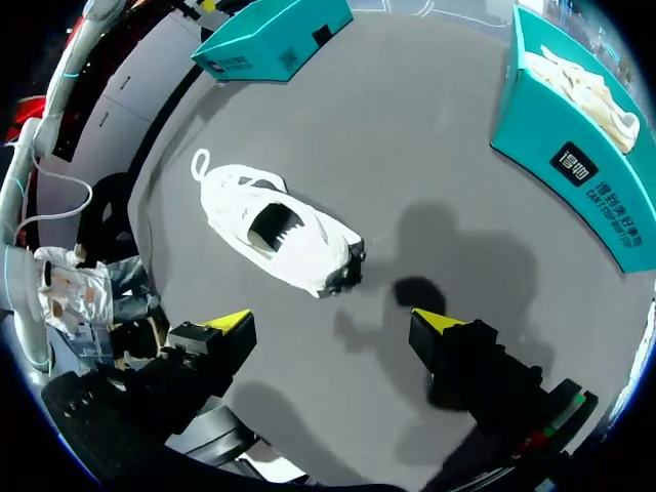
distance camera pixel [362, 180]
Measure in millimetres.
277 mm.
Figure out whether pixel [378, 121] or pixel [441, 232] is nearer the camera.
Pixel [441, 232].
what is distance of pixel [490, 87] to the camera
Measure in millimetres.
224 mm.
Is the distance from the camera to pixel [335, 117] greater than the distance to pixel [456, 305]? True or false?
True.
